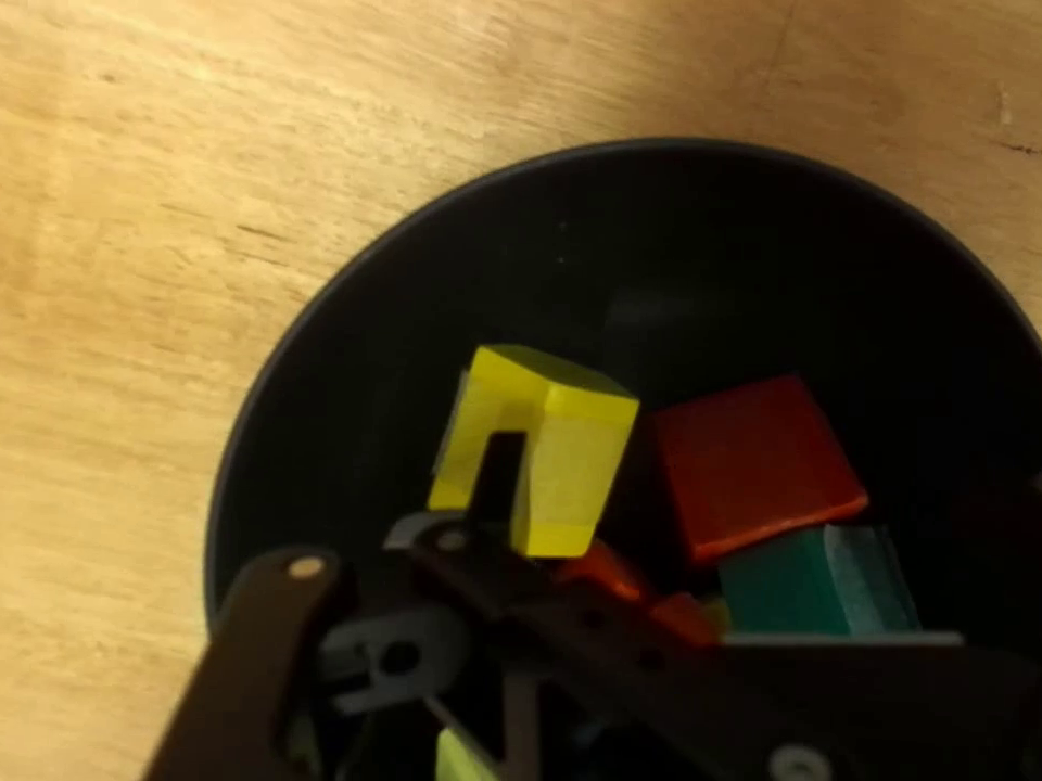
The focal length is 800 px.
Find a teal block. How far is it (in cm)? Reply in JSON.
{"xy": [807, 585], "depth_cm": 17.7}
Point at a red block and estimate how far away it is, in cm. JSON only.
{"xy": [761, 468], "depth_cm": 19.0}
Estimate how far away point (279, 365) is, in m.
0.138
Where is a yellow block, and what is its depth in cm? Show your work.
Pixel: (586, 461)
Endpoints: (449, 424), (614, 482)
Apparent size = √((614 − 449)² + (482 − 424)²) = 175 px
Actual size ≈ 3.9 cm
Distance = focal length × actual size ÷ apparent size = 800 × 3.9 ÷ 175 = 17.8 cm
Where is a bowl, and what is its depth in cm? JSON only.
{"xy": [690, 251], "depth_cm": 18.5}
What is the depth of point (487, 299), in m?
0.184
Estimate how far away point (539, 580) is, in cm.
9.9
